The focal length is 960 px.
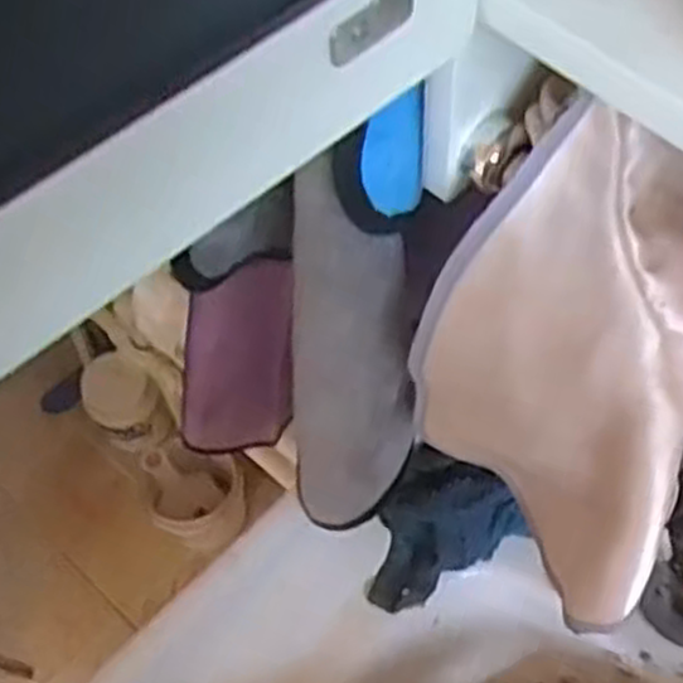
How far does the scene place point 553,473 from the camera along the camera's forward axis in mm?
395

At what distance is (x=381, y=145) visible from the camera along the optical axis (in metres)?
0.352

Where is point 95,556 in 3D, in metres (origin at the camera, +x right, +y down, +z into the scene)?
(-0.363, 0.319, 1.433)

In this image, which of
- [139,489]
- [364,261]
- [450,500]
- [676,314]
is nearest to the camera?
[676,314]

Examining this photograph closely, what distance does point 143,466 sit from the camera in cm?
137.7

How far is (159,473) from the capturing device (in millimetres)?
1390

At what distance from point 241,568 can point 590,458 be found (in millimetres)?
247

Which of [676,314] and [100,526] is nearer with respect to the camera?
[676,314]

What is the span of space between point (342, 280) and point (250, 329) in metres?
0.183

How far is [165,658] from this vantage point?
0.514 m

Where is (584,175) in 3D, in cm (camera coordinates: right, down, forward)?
(8.3, -5.7, 32.9)

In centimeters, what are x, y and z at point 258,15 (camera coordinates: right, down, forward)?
(-2.0, -8.2, 25.4)

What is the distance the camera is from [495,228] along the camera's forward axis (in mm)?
351

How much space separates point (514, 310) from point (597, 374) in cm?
4.0

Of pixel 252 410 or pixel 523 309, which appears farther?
pixel 252 410

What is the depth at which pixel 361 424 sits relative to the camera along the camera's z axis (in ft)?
1.541

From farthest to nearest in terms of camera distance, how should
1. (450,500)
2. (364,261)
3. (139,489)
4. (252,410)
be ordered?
(139,489) → (252,410) → (450,500) → (364,261)

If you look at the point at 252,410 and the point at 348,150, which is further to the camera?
the point at 252,410

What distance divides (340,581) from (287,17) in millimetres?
378

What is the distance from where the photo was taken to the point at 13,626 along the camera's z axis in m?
1.429

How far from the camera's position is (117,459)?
4.743ft

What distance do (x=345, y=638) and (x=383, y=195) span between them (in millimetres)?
293

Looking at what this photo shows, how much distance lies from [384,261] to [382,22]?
0.158 metres
